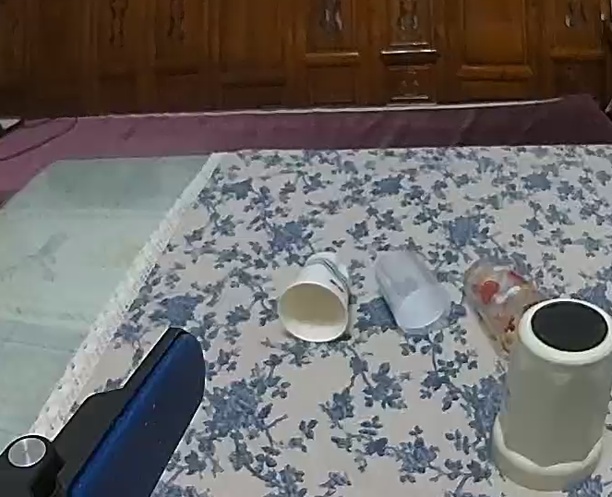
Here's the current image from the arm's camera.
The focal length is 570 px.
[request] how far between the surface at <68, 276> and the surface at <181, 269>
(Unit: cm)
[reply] I'd say 17.1 centimetres.
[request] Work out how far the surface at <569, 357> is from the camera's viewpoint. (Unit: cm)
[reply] 32.5 centimetres, roughly.
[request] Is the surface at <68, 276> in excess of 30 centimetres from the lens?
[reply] Yes
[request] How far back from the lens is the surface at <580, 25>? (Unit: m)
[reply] Roughly 1.390 metres from the viewpoint.
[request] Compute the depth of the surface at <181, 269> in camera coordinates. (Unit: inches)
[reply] Around 28.4 inches.
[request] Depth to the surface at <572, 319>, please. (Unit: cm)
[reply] About 35.3 centimetres from the camera.
